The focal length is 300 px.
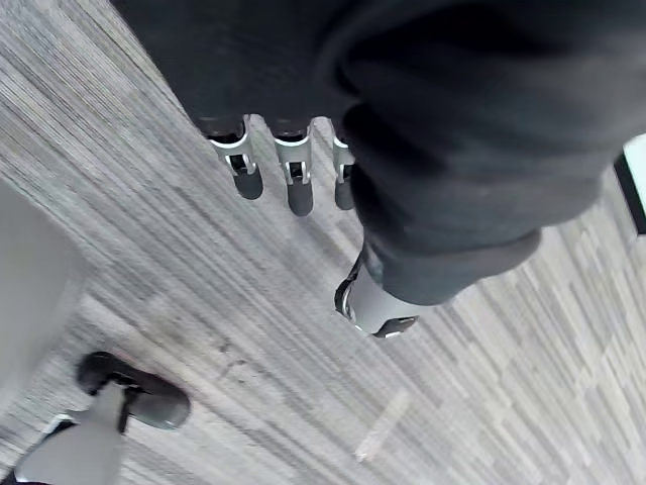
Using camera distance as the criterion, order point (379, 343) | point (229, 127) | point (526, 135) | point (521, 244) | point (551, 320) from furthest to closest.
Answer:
point (551, 320), point (379, 343), point (229, 127), point (521, 244), point (526, 135)

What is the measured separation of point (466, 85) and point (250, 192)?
0.206 meters

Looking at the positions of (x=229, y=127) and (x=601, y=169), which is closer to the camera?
(x=601, y=169)

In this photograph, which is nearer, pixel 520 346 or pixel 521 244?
pixel 521 244

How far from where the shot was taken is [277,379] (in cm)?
60.2

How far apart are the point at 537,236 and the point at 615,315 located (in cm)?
160.3

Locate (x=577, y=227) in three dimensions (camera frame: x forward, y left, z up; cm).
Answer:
(104.6, -84.3, 8.9)

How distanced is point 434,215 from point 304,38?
4.3 cm

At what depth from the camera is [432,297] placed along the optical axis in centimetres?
10.4

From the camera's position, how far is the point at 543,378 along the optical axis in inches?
38.07

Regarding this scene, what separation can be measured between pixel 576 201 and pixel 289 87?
2.68 inches

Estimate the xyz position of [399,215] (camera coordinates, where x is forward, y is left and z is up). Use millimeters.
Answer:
(71, -16, 9)

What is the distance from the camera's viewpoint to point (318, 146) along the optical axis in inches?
23.50

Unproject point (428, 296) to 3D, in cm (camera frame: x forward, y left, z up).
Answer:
(10.4, -3.3, -1.5)

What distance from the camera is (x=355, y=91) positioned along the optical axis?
6.6 cm

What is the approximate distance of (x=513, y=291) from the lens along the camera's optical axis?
87.6 centimetres

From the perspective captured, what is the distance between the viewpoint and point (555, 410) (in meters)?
1.012

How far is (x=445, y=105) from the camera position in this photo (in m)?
0.051

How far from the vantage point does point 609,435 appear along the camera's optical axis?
124.3 centimetres

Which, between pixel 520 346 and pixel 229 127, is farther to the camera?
pixel 520 346

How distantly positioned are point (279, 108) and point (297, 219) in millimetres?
514

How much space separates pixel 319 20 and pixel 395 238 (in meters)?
0.048

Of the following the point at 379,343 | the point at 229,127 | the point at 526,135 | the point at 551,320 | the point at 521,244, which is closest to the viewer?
the point at 526,135
